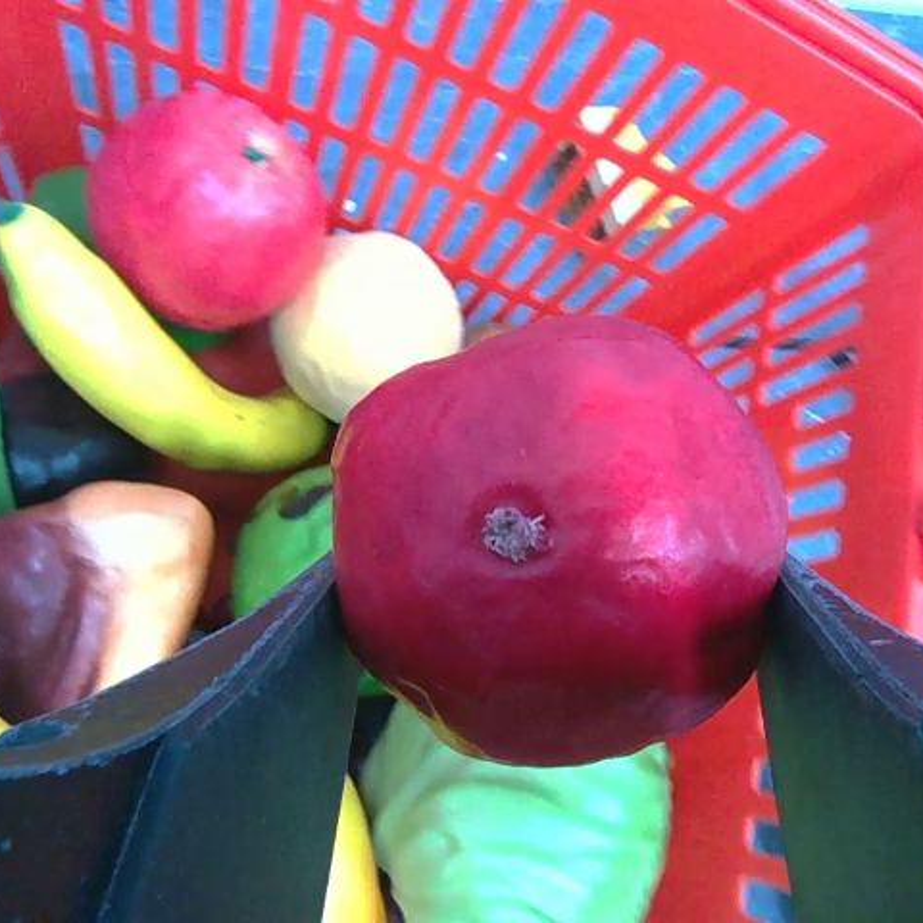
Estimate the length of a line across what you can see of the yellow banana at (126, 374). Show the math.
Real size ≈ 3.4 cm
Edges: (100, 410), (160, 328)
Size in pixels = √((160 − 100)² + (410 − 328)²) = 102 px
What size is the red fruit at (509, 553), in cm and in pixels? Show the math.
Real size ≈ 6.7 cm
Edges: (338, 594), (782, 490)
Size in pixels = √((782 − 338)² + (594 − 490)²) = 456 px
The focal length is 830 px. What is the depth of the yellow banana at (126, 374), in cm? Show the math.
Depth = focal length × real size / size in pixels = 830 × 3.4 / 102 = 27.7 cm
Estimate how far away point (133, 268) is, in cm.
26.8
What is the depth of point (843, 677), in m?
0.097
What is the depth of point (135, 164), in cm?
26.0
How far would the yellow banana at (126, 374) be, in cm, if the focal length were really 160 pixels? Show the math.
Depth = focal length × real size / size in pixels = 160 × 3.4 / 102 = 5.3 cm
